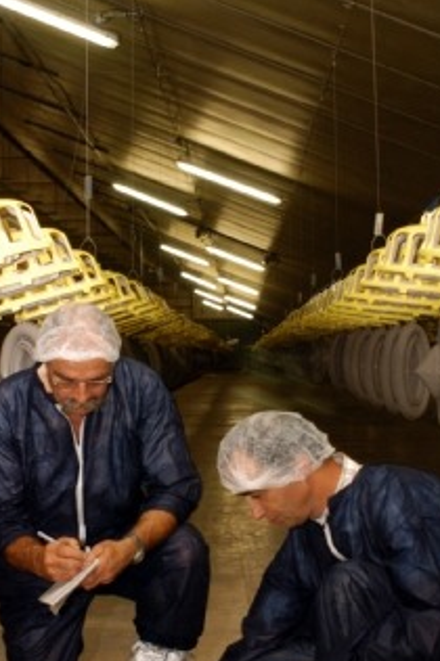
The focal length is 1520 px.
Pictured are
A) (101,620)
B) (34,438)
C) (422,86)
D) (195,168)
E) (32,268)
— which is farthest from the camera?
(195,168)

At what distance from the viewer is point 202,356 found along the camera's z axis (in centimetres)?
5074

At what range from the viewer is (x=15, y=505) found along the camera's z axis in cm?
445

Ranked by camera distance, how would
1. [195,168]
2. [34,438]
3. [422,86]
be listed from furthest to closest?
[195,168]
[422,86]
[34,438]

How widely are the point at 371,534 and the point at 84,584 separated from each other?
42.8 inches

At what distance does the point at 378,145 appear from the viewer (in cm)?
1297

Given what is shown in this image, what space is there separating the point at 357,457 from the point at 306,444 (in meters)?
12.0

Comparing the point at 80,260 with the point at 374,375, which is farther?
the point at 374,375

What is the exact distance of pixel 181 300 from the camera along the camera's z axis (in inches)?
1828

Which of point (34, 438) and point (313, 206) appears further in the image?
point (313, 206)

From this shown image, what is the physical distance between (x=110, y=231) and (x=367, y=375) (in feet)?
41.3

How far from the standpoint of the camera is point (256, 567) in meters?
7.57

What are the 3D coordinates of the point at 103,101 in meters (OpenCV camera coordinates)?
(-1.12, -2.22, 14.72)

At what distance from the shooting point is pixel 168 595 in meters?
4.46

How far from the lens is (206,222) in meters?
23.3

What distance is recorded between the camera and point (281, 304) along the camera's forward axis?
35798 millimetres

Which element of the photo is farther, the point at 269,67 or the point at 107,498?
the point at 269,67

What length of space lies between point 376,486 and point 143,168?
15345 mm

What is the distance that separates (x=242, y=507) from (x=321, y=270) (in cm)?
1390

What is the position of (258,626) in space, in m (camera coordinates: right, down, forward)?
(0.09, 0.72, 3.66)

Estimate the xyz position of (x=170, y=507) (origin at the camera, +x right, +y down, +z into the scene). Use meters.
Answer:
(-0.14, 0.52, 4.44)

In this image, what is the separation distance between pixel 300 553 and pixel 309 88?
8.33 m

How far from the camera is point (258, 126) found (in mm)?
13712
